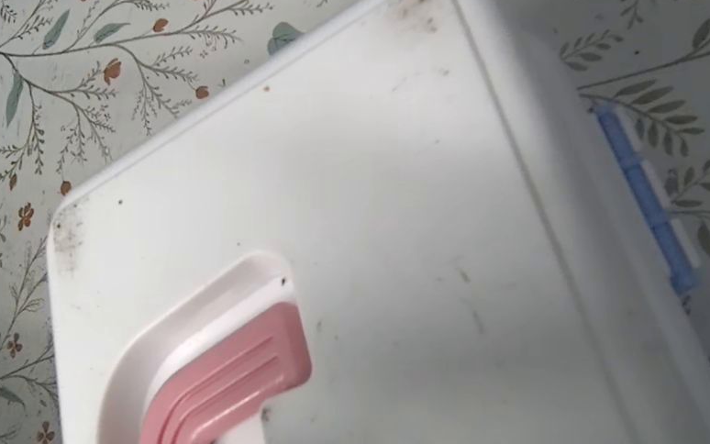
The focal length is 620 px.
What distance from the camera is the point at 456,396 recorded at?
11.2 cm

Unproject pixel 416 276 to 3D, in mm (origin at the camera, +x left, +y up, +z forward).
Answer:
(-11, -10, 121)

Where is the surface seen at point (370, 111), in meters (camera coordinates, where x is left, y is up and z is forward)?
(-0.002, 0.022, 0.135)

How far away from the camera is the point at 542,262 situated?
0.370ft

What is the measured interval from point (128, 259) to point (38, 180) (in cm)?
27.7

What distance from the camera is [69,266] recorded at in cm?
16.2

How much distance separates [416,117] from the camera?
130mm

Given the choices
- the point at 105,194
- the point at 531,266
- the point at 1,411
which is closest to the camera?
the point at 531,266

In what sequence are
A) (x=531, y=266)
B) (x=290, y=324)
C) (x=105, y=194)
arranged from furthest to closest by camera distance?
(x=105, y=194)
(x=290, y=324)
(x=531, y=266)

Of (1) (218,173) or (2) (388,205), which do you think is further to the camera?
(1) (218,173)

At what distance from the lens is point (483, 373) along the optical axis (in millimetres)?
111

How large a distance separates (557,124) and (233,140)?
0.235 feet

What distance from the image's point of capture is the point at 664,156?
0.234 metres

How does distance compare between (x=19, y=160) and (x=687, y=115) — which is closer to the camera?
(x=687, y=115)

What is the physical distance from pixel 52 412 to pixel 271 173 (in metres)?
0.265

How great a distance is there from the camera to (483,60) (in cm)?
12.9

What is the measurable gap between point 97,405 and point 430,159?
9.8cm

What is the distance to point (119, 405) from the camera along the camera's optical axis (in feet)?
0.479

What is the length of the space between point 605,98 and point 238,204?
6.42 inches

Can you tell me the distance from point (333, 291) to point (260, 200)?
2.8 cm

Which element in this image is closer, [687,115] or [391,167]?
[391,167]

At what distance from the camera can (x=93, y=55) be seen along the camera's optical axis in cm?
39.1

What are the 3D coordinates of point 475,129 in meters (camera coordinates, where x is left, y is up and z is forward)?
(-0.022, 0.016, 0.124)
